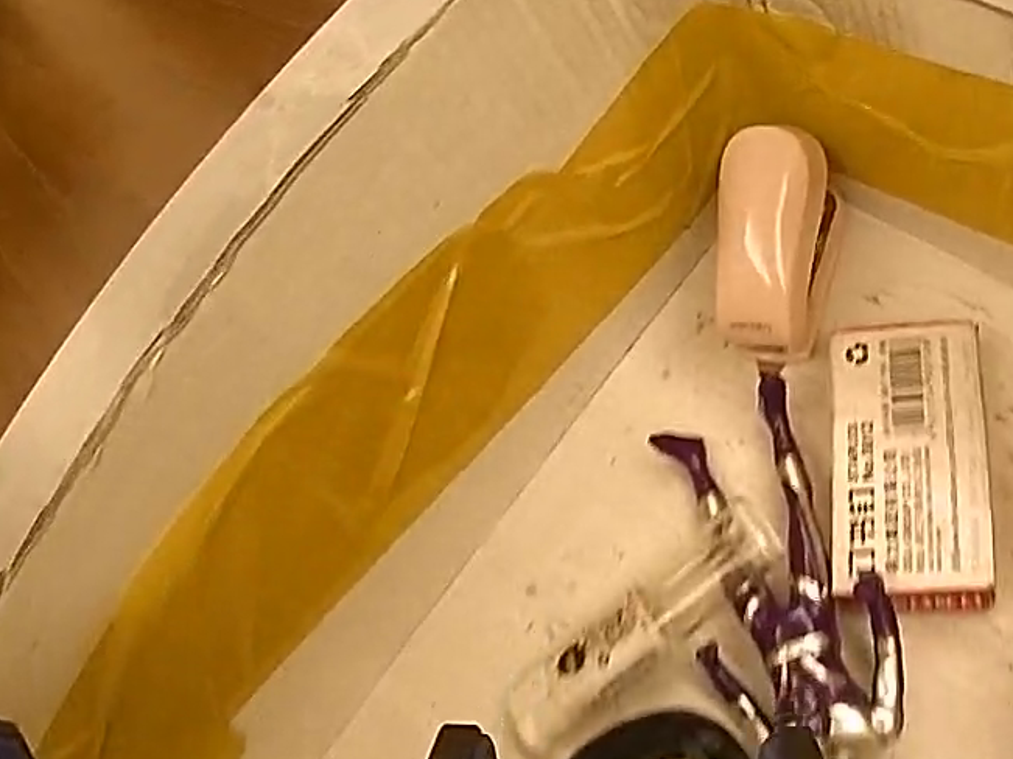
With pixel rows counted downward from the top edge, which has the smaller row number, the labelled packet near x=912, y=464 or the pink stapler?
the pink stapler

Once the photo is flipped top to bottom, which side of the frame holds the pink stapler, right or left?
right

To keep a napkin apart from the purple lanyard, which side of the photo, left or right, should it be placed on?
left

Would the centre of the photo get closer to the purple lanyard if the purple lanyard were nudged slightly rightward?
no

